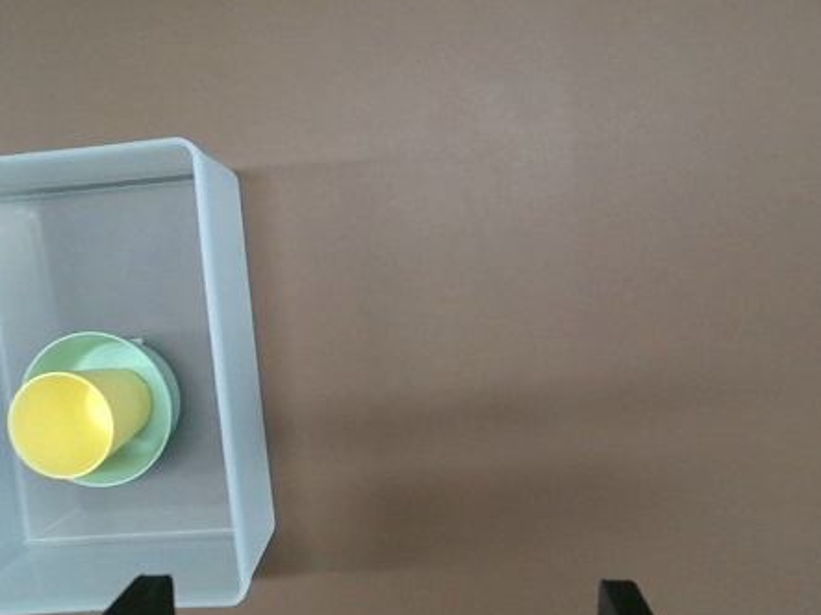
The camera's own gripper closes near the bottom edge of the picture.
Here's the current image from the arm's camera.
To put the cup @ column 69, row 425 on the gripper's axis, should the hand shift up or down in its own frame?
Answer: down
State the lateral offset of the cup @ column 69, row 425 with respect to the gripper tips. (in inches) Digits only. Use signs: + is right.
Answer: -10.2
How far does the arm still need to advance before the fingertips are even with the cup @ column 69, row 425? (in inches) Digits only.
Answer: 14.0
